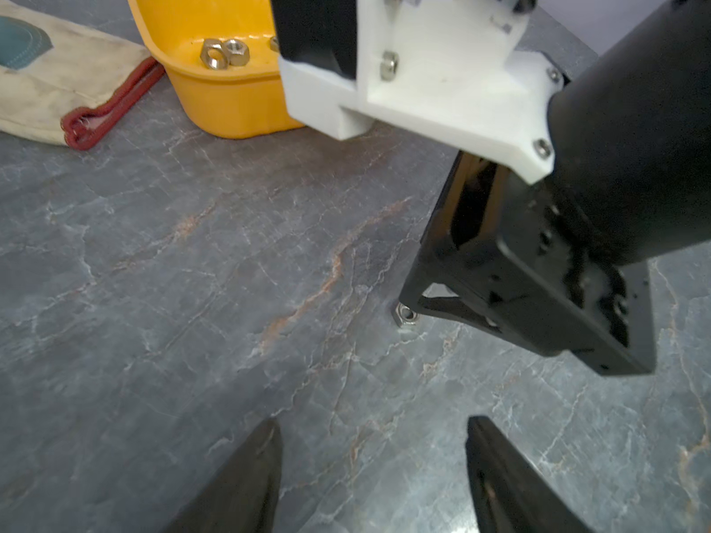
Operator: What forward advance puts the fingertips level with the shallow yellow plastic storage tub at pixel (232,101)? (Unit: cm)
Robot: Roughly 19.2 cm ahead of the tips.
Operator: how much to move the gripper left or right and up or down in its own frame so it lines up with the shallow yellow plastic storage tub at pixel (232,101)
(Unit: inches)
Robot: Go 4.1 in to the left and 3.5 in up.
